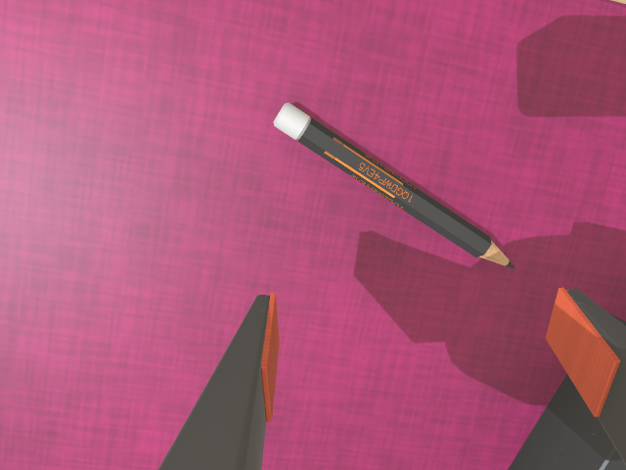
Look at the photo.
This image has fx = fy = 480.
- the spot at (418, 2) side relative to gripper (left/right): Right
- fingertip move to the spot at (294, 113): 0.03 m left, 0.04 m up, 0.06 m forward
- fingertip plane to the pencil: 0.06 m
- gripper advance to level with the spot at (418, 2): 0.09 m
